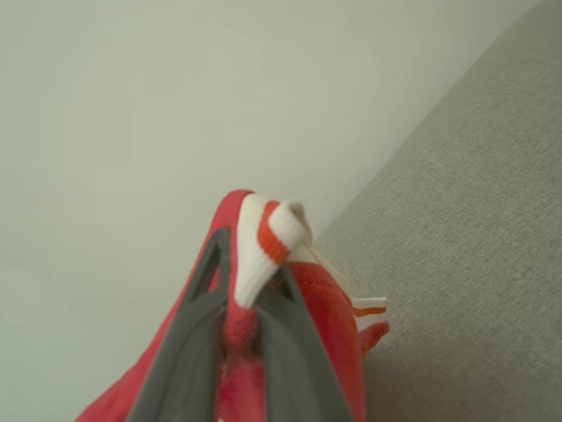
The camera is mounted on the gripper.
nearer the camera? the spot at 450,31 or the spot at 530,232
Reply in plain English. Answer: The spot at 530,232 is closer.
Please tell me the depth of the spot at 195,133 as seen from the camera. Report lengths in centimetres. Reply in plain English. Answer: I'd estimate 48.7 centimetres.
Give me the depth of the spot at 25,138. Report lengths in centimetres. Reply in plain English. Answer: 45.8 centimetres or so.
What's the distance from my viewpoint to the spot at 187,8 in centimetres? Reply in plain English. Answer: Its depth is about 44.7 centimetres.
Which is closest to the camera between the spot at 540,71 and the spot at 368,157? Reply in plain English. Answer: The spot at 540,71 is closer to the camera.
